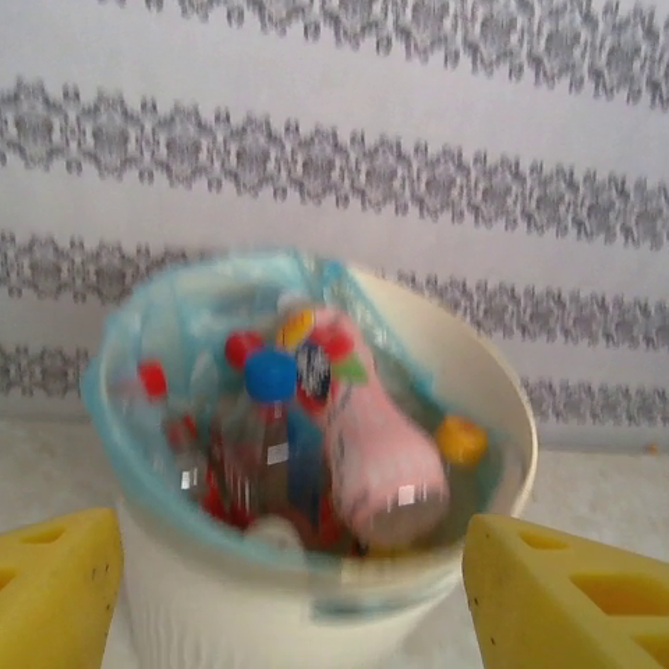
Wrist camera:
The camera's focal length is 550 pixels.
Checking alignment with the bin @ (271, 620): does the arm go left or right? Left.
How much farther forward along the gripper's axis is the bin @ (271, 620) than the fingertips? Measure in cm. ~10.7 cm.
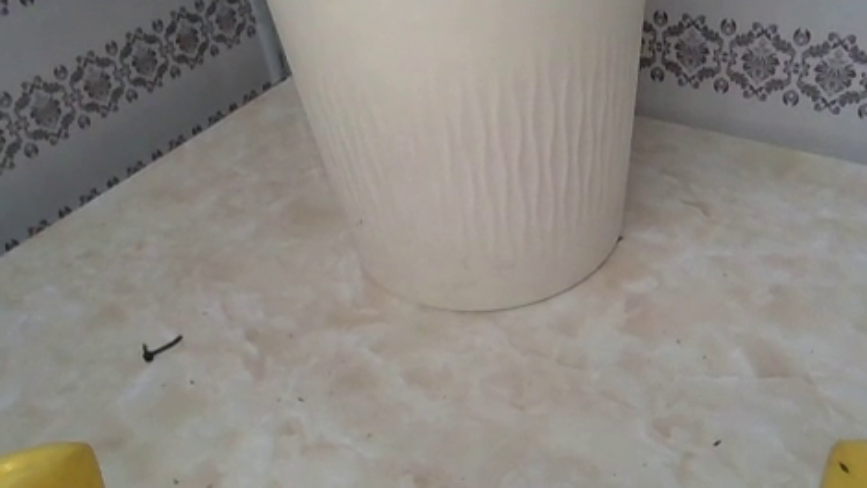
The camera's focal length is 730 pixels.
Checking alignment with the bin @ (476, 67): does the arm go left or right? Right.
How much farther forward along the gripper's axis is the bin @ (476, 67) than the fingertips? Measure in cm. ~31.4 cm.
